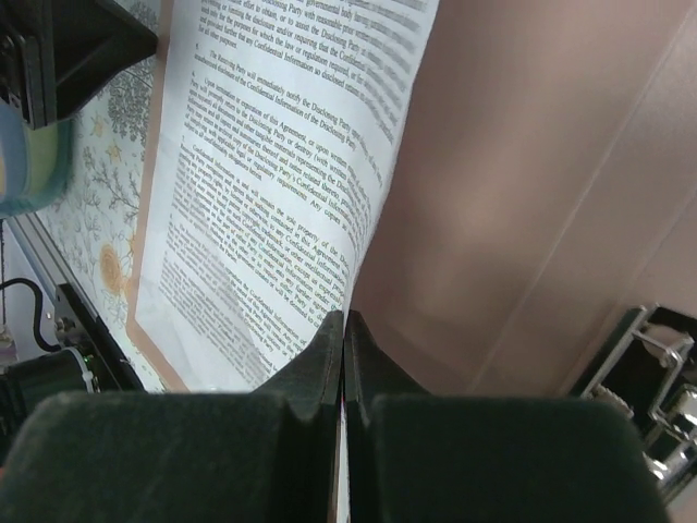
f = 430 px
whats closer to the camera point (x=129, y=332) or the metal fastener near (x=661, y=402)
The metal fastener near (x=661, y=402).
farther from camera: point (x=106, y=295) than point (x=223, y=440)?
Yes.
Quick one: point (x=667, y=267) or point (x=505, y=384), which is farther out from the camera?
Point (x=505, y=384).
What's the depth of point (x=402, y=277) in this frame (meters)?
0.154 m.
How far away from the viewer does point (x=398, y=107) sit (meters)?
0.143 m.
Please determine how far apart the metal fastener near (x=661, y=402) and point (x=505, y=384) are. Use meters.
0.041 m.
